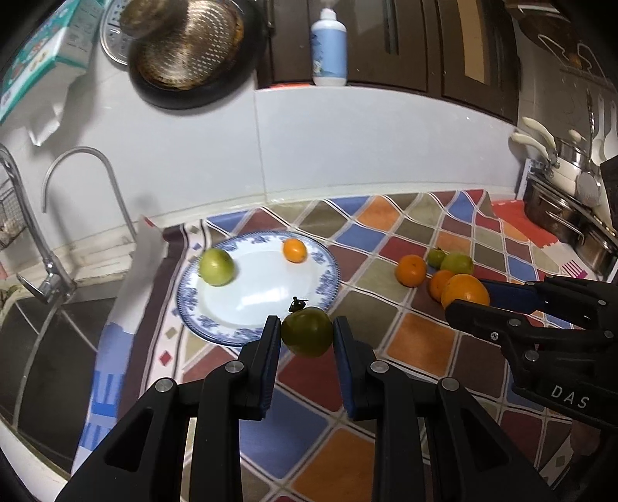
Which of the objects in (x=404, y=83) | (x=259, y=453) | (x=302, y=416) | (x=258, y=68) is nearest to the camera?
(x=259, y=453)

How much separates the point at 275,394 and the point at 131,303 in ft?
0.795

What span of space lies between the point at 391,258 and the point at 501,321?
25.0 centimetres

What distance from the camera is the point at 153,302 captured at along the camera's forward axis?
0.937ft

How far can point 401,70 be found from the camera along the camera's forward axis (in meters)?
0.343

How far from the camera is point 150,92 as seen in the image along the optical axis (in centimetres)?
22.9

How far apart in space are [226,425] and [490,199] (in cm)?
70.4

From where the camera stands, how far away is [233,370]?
76 mm

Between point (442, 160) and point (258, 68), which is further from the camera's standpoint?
point (442, 160)

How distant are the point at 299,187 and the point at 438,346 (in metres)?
0.335

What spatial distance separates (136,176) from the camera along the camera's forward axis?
326mm

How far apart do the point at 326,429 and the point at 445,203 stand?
0.471 m

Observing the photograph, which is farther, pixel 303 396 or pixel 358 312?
pixel 358 312

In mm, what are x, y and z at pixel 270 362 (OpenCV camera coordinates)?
(-14, 40, 88)

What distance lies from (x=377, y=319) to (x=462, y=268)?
131 mm

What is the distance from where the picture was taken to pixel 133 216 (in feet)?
1.213

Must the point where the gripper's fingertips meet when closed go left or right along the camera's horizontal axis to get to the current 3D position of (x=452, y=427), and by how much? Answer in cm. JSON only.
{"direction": "right", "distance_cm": 4.2}

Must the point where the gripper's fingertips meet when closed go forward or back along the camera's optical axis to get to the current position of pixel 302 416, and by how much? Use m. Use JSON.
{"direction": "forward", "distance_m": 0.041}

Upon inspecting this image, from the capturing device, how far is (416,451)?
0.041 m

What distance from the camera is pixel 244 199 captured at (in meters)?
0.404

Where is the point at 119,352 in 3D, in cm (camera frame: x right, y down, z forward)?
(-24.0, 11.5, 21.8)

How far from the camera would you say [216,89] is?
26.1cm

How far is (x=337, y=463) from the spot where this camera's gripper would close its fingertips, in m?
0.126

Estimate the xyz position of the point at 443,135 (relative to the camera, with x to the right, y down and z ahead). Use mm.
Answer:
(283, -263, 379)

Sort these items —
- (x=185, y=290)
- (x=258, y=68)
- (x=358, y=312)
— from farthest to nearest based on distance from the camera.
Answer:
(x=258, y=68) → (x=185, y=290) → (x=358, y=312)

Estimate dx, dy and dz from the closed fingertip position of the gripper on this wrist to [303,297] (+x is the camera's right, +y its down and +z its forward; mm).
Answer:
(-3, 6, 149)

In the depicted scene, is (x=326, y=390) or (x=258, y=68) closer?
(x=326, y=390)
